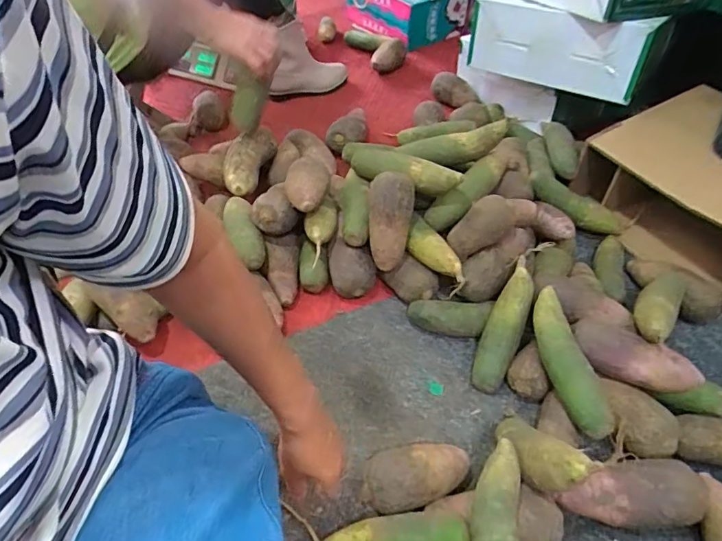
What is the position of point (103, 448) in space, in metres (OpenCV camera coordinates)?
(-0.159, 0.110, 0.298)

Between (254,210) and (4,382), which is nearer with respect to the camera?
(4,382)

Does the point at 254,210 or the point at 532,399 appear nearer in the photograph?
the point at 532,399

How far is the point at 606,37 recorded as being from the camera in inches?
34.82

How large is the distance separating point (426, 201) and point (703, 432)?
51.6cm

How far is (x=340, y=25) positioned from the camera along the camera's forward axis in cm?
153.4

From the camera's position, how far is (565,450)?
0.533m

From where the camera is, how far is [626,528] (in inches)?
23.54

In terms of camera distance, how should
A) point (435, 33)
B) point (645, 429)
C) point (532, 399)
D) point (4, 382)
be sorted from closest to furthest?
1. point (4, 382)
2. point (645, 429)
3. point (532, 399)
4. point (435, 33)

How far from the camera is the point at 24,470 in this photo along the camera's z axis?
202 millimetres

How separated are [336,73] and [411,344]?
2.656 feet

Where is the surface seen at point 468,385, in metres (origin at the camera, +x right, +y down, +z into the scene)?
(0.166, 0.178, 0.750)

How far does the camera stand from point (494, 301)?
80.2 centimetres

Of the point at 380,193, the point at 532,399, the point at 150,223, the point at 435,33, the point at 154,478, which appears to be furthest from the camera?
the point at 435,33

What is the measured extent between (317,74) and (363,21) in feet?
1.204

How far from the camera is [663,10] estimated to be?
0.846 metres

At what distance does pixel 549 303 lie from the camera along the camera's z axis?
2.297 feet

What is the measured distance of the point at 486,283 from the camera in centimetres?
80.0

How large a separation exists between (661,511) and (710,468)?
0.140m

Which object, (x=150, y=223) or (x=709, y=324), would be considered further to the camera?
(x=709, y=324)

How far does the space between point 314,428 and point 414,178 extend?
45.9 centimetres

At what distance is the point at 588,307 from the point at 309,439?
468 millimetres

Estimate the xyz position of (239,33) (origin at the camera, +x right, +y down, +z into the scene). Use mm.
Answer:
(-204, -398, 814)
